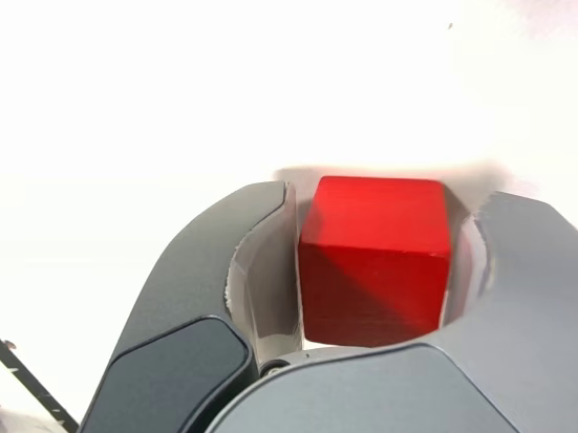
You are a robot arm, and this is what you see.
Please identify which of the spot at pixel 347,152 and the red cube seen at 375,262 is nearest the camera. red cube seen at 375,262
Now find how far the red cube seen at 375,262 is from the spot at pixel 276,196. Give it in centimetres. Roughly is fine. 3
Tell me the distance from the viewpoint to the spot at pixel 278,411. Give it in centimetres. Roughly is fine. 6
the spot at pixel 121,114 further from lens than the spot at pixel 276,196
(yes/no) Yes
